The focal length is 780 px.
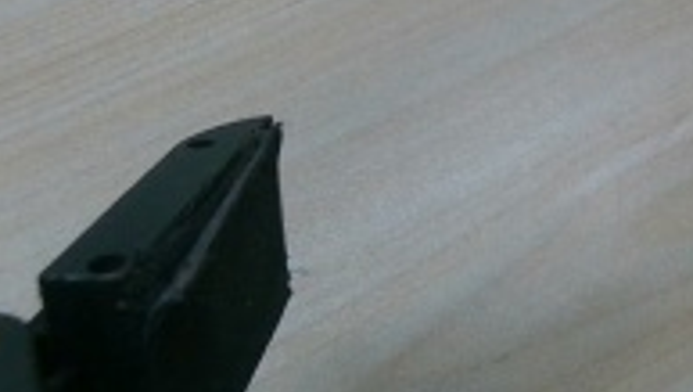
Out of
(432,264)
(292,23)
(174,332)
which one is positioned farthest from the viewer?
(292,23)

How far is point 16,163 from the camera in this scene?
15.4 centimetres

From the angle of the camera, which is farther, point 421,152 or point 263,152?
point 421,152

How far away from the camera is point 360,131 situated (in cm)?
15.1

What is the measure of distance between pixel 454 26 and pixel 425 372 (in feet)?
0.227

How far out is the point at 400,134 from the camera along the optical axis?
15.0cm

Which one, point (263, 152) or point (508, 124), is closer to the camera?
point (263, 152)

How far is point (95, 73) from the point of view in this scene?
0.528ft

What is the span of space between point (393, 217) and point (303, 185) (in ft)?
0.058

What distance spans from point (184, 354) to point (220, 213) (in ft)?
0.045

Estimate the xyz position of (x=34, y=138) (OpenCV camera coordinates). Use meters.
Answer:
(-0.056, -0.011, 0.156)

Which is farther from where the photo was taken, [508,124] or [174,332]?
[508,124]

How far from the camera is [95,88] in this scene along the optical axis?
0.160 metres

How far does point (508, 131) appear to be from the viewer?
0.148 metres

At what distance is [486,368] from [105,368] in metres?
0.076

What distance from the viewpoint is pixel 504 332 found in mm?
133

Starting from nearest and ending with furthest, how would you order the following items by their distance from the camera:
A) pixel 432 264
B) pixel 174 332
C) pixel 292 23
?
1. pixel 174 332
2. pixel 432 264
3. pixel 292 23

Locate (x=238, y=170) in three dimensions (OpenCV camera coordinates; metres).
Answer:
(-0.011, -0.003, 0.086)

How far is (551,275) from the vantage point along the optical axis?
0.447ft

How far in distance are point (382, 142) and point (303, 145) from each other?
15mm

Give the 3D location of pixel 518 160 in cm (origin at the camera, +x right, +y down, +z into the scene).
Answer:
(3.3, -0.7, 14.5)

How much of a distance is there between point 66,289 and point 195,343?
0.042ft

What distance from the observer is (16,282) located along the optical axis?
145 mm
